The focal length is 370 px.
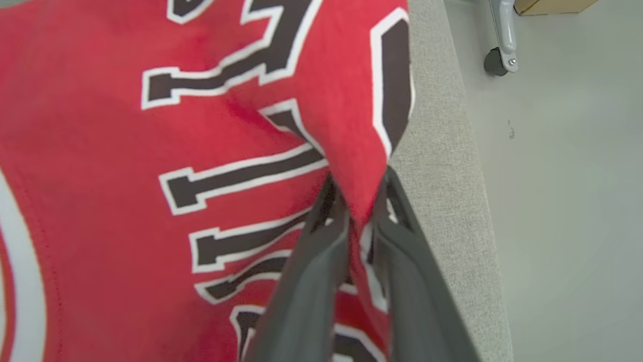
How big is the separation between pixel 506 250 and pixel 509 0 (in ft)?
1.819

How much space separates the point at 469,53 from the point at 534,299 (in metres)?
0.569

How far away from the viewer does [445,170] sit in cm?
24.1

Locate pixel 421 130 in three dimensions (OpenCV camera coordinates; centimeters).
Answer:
(6.6, -3.3, 24.1)

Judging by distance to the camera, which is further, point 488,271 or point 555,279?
point 555,279

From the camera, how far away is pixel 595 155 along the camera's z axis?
0.924 m

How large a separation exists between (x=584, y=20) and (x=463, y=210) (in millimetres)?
1176

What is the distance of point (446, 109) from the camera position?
261 mm

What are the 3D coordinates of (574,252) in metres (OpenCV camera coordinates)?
(0.586, 0.167, 0.837)

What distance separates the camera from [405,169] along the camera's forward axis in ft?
0.737

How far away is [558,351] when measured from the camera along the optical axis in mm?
775

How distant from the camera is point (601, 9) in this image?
42.44 inches

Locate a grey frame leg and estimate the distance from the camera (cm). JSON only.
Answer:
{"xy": [505, 6], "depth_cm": 78.5}

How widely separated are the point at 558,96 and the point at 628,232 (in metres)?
0.390

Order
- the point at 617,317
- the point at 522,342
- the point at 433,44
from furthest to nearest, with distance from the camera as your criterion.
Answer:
1. the point at 617,317
2. the point at 522,342
3. the point at 433,44

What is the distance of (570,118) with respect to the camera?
921mm

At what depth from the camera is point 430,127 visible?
0.807 feet

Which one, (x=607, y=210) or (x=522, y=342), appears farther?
(x=607, y=210)
